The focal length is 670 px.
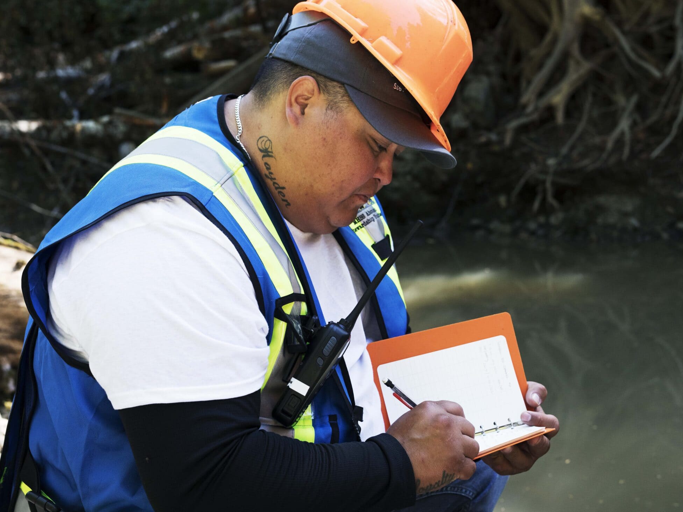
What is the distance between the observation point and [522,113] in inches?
225

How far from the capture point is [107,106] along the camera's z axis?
6841mm

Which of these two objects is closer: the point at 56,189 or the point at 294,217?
the point at 294,217

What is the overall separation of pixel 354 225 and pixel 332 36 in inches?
20.5

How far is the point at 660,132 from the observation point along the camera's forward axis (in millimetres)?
5288

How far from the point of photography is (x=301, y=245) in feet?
4.60

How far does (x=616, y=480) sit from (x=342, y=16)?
1786 mm

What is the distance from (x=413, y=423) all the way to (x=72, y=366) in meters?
0.61

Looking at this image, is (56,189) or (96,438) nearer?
(96,438)

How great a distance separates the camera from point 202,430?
3.11ft

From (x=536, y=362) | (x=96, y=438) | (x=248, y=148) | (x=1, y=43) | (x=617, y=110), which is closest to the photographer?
(x=96, y=438)

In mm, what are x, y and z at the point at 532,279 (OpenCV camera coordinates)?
(1185, 147, 4140)

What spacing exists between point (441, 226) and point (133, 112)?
2957 millimetres

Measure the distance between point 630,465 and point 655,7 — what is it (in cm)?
419

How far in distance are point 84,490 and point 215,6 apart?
23.0 ft

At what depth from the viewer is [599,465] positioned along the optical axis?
229cm

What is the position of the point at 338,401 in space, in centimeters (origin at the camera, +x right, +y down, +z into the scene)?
(-1, 29, 131)

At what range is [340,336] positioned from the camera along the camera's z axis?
3.90ft

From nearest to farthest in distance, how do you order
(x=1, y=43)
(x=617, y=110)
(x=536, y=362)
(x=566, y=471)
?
1. (x=566, y=471)
2. (x=536, y=362)
3. (x=617, y=110)
4. (x=1, y=43)

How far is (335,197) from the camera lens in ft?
4.24

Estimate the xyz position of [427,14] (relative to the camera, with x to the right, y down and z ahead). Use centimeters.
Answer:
(16, -45, 126)

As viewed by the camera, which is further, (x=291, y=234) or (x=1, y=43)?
(x=1, y=43)

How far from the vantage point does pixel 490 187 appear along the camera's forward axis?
5519 mm
